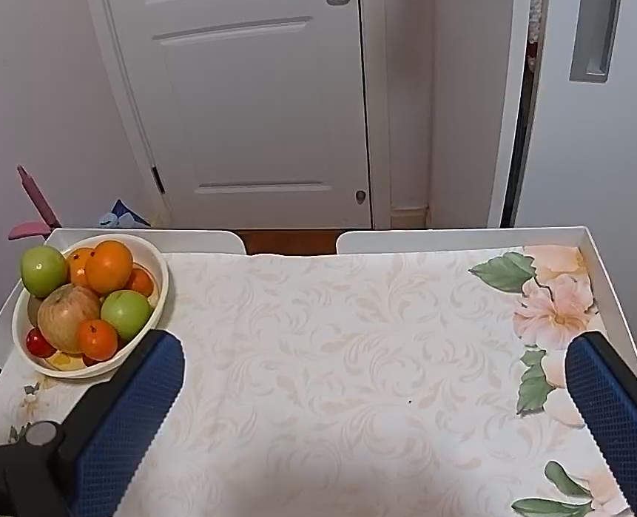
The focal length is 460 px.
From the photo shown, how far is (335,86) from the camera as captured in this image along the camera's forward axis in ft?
4.042

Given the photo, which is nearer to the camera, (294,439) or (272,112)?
(294,439)

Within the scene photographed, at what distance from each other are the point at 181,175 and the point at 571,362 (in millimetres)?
1565

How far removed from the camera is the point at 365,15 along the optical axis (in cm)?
106.8

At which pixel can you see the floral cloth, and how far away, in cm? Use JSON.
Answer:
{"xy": [371, 368], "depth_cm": 39.0}

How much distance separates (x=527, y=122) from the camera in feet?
1.421

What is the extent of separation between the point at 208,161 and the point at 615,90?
1.301m

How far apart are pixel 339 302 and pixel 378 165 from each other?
1032 mm

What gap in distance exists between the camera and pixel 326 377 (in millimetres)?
391

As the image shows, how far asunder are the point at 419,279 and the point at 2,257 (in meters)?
0.962

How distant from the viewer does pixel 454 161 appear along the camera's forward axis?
0.841 metres

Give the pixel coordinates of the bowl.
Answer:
(151, 303)

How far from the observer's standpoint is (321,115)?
130.8 cm

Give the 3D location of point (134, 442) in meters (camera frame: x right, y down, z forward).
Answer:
(-0.040, 0.040, 0.087)

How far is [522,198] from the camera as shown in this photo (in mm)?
499

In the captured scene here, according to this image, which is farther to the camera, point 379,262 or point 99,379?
point 379,262

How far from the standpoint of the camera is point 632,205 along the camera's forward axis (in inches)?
19.18

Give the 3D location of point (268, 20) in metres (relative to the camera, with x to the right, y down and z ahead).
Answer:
(-0.151, -0.637, 1.108)

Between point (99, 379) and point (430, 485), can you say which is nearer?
point (430, 485)
